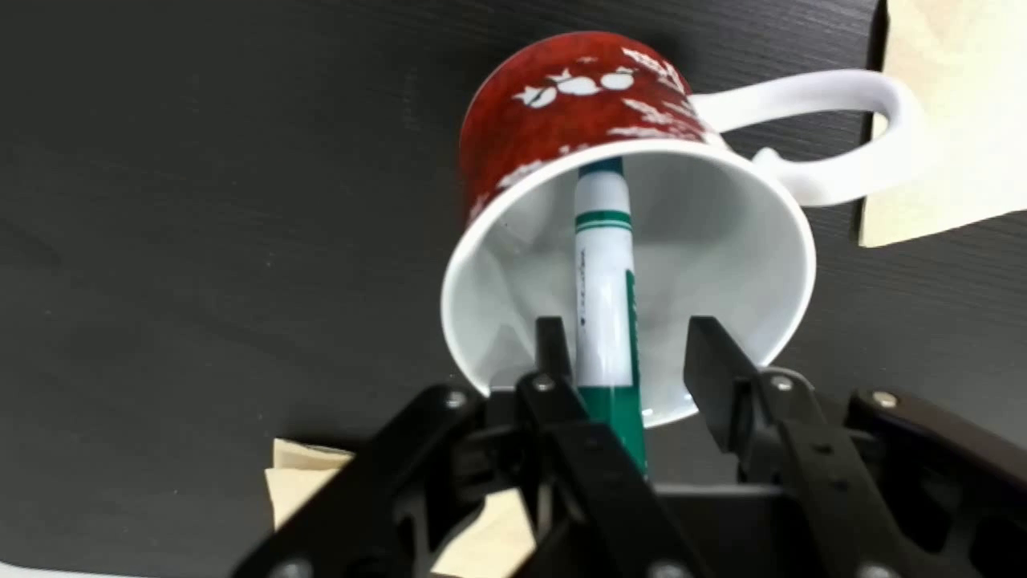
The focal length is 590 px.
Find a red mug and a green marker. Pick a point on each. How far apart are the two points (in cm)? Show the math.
Red mug: pixel (574, 88), depth ≈ 16.6 cm
Green marker: pixel (602, 305), depth ≈ 16.9 cm
Gap across the image ≈ 6.2 cm
Depth gap = 16.9 - 16.6 = 0.3 cm
Straight-line distance = √(gap across the image² + depth gap²) = √(6.2² + 0.3²) = 6.2 cm
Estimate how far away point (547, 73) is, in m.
0.182
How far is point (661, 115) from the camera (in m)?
0.146
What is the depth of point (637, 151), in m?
0.125
